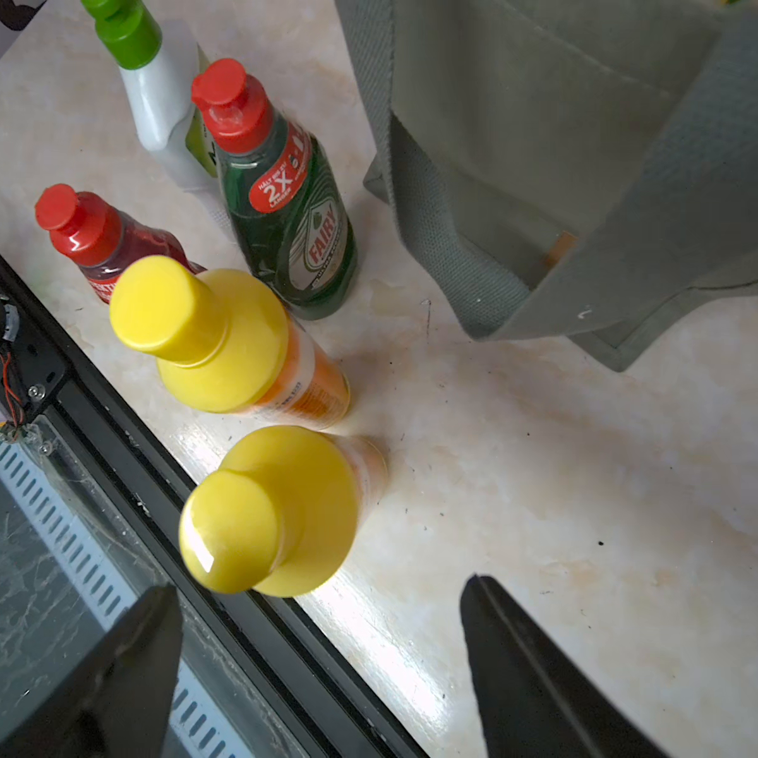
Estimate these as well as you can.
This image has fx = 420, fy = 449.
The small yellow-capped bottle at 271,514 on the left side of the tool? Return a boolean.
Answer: True
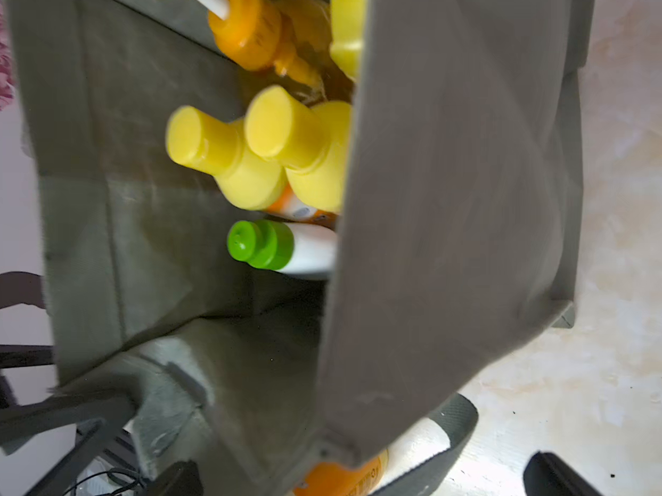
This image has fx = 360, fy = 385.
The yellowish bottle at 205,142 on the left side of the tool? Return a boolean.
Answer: True
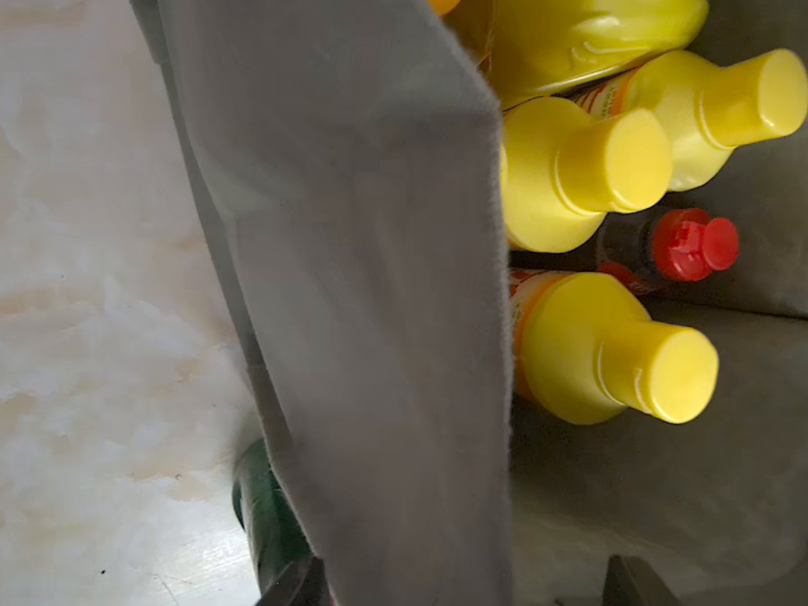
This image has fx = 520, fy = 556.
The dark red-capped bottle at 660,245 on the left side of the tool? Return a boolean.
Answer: False
